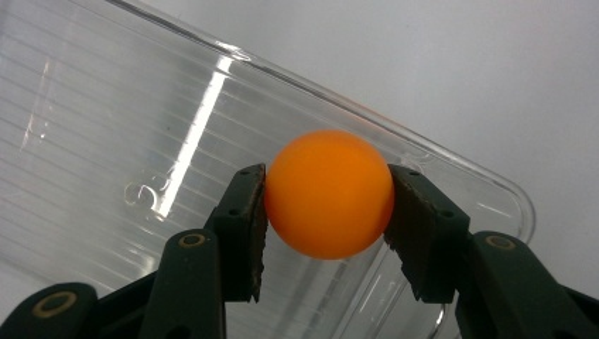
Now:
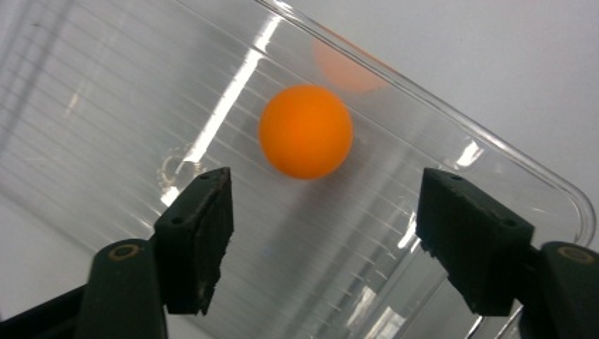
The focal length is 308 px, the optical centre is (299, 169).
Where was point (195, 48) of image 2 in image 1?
[160, 76]
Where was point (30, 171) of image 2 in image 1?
out of view
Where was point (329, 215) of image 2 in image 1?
hidden
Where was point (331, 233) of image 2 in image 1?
hidden
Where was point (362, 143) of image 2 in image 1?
hidden
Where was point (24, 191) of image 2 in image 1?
out of view
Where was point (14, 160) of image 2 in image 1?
out of view
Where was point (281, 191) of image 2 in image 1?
hidden
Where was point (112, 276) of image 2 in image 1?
on the gripper
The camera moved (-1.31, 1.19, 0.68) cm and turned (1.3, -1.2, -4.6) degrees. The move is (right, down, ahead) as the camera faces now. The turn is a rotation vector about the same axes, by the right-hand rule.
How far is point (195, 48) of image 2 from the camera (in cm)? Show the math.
In image 1: (160, 76)
Lens distortion: small
Without the rotation = (160, 76) rotated by (-1.3, 1.2, 4.6) degrees = (176, 74)
Parallax in y = 74 - 48 = 26 px
Pixels from centre = 74 - 169 = -95 px
Depth = (focal length * move down - pixels from centre * move ahead) / parallax = (308 * 1.19 - (-95) * 0.68) / 26 = (366.52 - (-64.6)) / 26 = 431.12 / 26 = 16.6 cm
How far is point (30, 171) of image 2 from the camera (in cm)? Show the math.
In image 1: out of view, so can't triangulate
Depth by eye ≈ 18.7 cm
